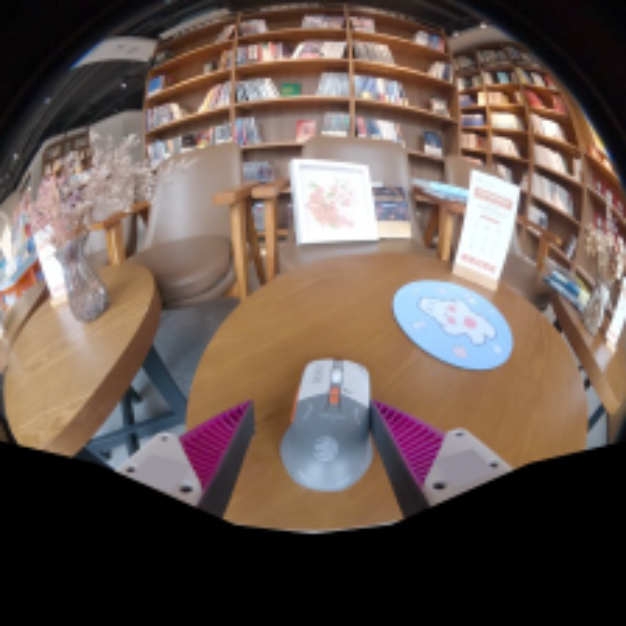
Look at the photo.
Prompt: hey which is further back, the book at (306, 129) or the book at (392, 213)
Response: the book at (306, 129)

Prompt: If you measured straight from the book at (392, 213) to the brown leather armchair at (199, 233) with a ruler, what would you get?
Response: 78.2 centimeters

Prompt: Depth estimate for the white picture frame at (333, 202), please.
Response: 75.4 centimeters

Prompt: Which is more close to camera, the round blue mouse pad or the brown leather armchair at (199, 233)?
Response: the round blue mouse pad

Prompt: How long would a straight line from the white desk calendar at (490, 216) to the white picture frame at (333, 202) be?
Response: 52.7 centimeters

